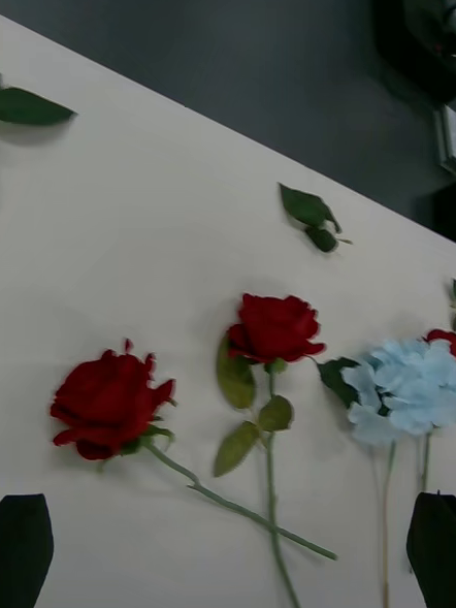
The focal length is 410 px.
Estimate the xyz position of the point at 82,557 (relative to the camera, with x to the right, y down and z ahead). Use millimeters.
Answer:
(-108, 188, 297)

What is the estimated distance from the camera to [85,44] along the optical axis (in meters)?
1.271

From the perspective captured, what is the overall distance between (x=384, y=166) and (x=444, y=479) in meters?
1.851

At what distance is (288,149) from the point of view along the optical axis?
1682 mm

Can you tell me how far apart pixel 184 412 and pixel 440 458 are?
1.329ft

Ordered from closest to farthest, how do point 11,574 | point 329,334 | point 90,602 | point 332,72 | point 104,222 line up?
point 11,574 < point 90,602 < point 104,222 < point 329,334 < point 332,72

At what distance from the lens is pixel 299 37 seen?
1.896m

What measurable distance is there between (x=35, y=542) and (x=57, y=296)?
10.28 inches

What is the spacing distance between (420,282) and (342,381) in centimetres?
26.6

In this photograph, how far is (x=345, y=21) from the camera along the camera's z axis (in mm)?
2154

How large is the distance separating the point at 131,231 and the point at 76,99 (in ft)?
0.443

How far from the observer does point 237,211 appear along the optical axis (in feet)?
1.498

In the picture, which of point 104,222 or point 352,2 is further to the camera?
point 352,2

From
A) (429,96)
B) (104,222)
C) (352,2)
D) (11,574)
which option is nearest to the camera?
(11,574)

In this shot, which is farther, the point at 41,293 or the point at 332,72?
the point at 332,72

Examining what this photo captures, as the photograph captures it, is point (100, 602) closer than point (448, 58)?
Yes

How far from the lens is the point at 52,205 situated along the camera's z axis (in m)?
0.344

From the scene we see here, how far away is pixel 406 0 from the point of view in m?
2.216

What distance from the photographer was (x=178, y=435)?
1.180 feet

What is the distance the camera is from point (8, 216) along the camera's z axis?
323mm

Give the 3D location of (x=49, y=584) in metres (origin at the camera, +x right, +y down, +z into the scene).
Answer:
(-0.126, 0.198, 0.282)

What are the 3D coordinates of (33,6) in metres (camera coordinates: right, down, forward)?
(-0.580, -0.888, 1.203)

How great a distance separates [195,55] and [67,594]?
5.514ft
